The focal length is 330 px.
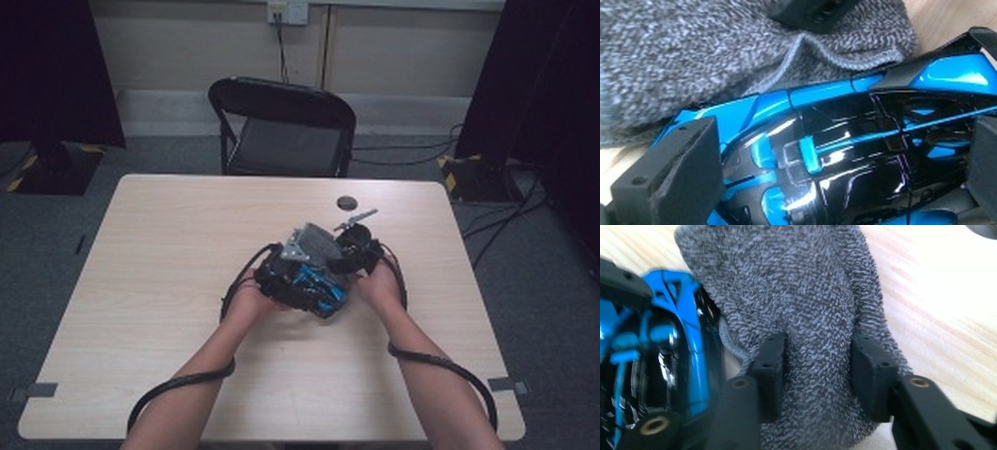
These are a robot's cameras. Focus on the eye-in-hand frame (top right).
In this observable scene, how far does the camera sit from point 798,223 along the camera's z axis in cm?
9.6

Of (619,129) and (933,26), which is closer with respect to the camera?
(619,129)

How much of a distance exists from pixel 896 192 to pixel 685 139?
6.0 cm

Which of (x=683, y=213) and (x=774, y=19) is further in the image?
(x=774, y=19)

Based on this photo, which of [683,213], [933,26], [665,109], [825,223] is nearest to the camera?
[683,213]

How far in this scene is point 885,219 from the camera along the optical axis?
96mm

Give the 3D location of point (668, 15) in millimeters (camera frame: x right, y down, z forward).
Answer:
(-44, -33, 113)

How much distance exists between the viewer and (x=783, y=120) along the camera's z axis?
11.1 cm

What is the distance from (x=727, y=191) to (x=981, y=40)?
10.5cm

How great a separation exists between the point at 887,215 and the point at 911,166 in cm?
1.6

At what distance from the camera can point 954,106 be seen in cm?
11.0

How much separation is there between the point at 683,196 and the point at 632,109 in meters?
0.054

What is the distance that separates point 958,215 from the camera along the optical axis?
0.314 feet

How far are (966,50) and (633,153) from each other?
136mm

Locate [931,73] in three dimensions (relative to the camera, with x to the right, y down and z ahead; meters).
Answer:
(0.049, -0.015, 0.119)

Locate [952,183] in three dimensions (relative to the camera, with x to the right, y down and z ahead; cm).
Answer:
(4.8, 2.2, 9.8)

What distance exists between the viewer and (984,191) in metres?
0.080

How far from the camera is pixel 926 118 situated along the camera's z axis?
0.346 feet

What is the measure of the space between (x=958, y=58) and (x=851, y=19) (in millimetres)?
45

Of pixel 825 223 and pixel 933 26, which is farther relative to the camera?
pixel 933 26

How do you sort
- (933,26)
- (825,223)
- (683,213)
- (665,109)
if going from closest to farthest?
(683,213)
(825,223)
(665,109)
(933,26)

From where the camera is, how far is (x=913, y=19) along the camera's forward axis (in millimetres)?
171

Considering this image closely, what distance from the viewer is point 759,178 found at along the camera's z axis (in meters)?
0.104
